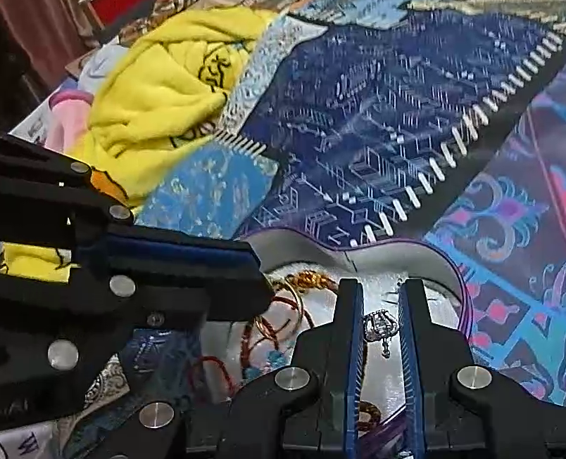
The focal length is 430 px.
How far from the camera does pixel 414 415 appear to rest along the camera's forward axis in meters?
0.073

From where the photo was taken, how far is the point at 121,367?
0.256m

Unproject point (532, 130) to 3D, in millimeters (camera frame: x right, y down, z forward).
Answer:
(127, -50, 193)

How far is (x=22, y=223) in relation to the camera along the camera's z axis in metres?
0.117

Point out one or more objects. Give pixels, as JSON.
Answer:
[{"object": "small silver pendant", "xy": [381, 329]}]

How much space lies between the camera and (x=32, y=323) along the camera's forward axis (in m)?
0.087

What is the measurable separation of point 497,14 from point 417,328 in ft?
0.870

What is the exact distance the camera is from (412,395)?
0.259 feet

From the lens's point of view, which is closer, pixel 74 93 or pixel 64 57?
pixel 74 93

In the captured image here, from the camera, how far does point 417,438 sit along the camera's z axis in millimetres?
69

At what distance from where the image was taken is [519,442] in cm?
5.8

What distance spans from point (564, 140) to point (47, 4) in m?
1.755

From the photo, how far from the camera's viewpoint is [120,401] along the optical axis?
236mm

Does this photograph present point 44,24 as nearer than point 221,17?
No

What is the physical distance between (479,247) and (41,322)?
16.7cm

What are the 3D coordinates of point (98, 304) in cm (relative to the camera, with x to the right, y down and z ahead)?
(-4.4, 1.8, 9.7)

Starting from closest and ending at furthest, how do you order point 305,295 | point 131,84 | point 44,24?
point 305,295 < point 131,84 < point 44,24

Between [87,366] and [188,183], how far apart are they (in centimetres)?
32.0
